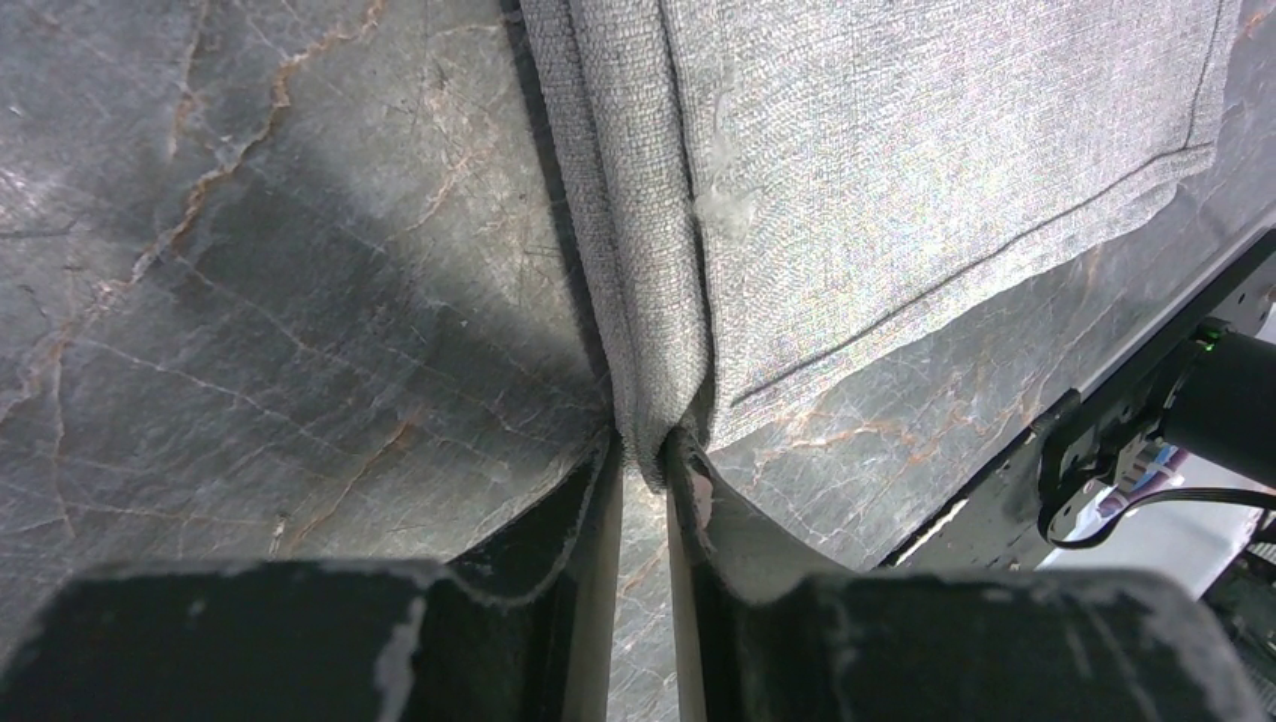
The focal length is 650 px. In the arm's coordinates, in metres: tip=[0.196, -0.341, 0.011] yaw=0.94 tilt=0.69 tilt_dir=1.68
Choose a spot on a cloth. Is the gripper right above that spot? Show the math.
Cloth: pixel (838, 161)
Going straight down, the gripper lands at: (627, 433)
Offset right in the image ≈ 0.054 m
Offset up in the image ≈ 0.059 m
Image right, in the arm's axes = (cos(yaw), sin(yaw)) = (cos(0.94), sin(0.94)) = (0.590, 0.808)
Image up, in the arm's axes = (-sin(yaw), cos(yaw)) = (-0.808, 0.590)
Move = offset right × image right + offset up × image up = 0.054 × (0.590, 0.808) + 0.059 × (-0.808, 0.590) = (-0.016, 0.078) m
Goal = tip + move = (0.196, -0.341) + (-0.016, 0.078) = (0.180, -0.263) m
Length of the move = √((-0.016)² + 0.078²) = 0.080 m
Lined up (within 0.02 m)? 0.080 ≥ 0.02, so no
